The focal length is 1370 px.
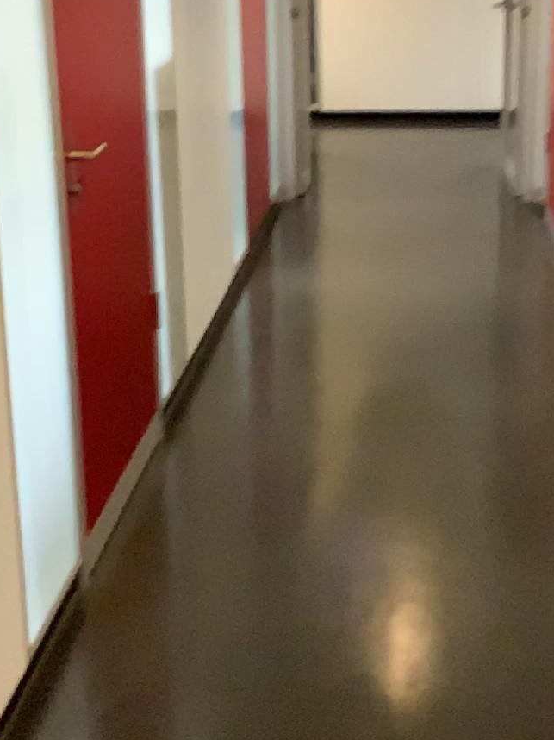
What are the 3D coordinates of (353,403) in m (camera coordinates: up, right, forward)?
(-0.11, 0.26, 4.63)

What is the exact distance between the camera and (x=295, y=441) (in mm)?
4320

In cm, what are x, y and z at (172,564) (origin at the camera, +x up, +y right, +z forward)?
(-49, -26, 354)

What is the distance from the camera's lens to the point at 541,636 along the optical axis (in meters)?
3.13

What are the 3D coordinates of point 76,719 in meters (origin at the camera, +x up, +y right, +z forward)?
(-0.71, -0.41, 2.86)

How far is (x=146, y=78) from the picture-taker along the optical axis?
142 inches

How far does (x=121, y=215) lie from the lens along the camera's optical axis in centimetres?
344

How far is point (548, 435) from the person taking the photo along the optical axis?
4275mm

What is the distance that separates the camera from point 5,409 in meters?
2.72

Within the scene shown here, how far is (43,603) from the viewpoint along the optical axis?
3072 millimetres

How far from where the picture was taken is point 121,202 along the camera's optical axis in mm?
3427

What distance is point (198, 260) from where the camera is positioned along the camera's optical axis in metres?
4.83
